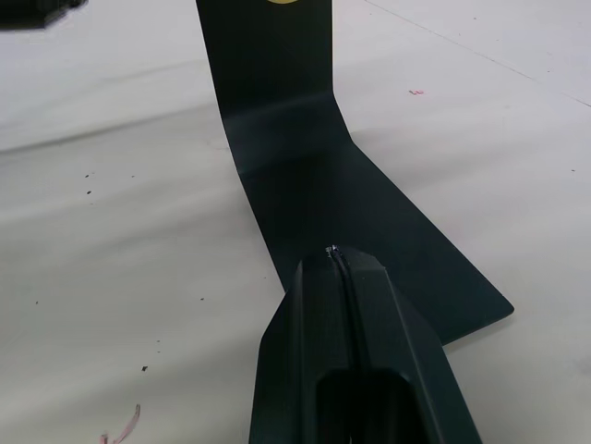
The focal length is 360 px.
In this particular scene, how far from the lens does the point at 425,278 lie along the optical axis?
11.2cm

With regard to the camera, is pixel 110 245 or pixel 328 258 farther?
pixel 110 245

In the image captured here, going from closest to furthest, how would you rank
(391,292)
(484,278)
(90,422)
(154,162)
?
(391,292) < (90,422) < (484,278) < (154,162)

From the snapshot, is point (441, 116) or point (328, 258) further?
point (441, 116)

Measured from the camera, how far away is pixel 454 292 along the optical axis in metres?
0.109

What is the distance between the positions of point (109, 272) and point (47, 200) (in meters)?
0.061

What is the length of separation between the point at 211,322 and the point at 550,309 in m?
0.100

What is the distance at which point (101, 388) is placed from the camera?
0.099 m

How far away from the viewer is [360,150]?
160 millimetres

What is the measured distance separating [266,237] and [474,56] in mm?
194

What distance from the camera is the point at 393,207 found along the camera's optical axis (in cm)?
13.5

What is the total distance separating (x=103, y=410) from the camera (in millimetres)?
95

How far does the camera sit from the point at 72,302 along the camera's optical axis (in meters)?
0.119

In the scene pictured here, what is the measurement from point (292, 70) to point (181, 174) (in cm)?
6.6

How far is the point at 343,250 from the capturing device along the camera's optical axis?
87 mm

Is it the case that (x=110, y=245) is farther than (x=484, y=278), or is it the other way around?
(x=110, y=245)

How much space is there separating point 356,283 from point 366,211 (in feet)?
0.218

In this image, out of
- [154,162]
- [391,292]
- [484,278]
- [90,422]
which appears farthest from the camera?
[154,162]

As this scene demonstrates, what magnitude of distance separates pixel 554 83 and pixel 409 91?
0.257ft

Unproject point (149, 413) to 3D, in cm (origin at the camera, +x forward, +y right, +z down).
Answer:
(9.3, -3.8, 4.9)

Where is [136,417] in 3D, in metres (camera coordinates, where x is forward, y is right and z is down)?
(0.093, -0.041, 0.049)

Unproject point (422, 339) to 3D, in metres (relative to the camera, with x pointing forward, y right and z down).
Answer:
(0.066, 0.023, 0.021)

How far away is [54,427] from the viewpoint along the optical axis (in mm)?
93
